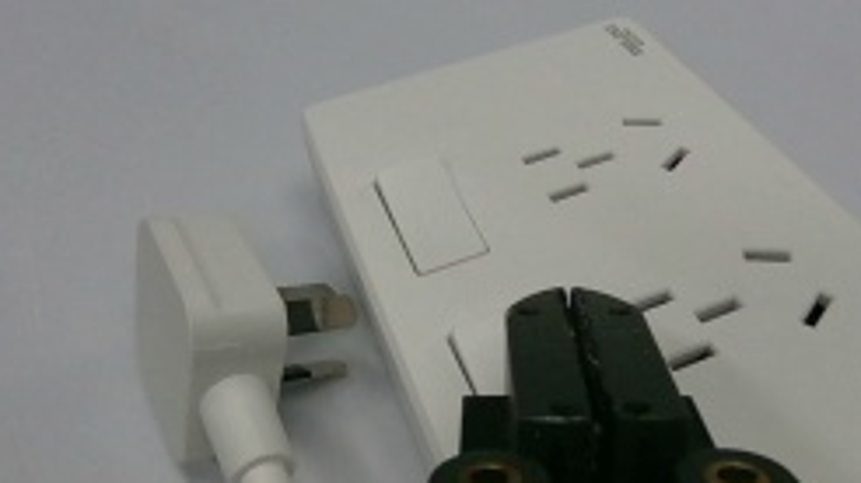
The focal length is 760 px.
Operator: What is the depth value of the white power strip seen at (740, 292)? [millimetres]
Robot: 126 mm
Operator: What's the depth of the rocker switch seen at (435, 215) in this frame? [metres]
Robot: 0.143 m
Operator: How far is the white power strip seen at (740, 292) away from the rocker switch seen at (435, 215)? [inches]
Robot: 2.2 in
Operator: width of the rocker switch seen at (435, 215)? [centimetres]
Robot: 1.3 cm
